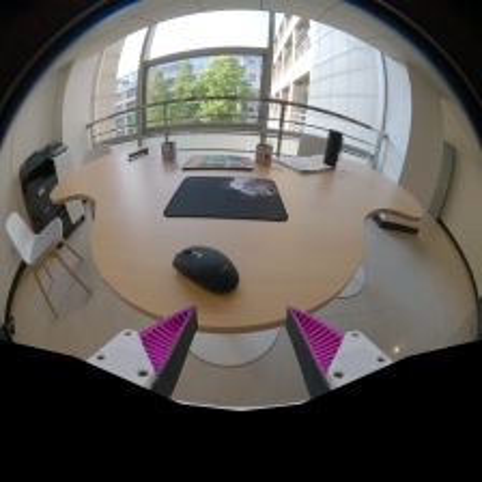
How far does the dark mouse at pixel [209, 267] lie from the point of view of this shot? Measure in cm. approx. 26.1 centimeters
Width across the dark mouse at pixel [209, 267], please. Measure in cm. approx. 5.4 centimeters
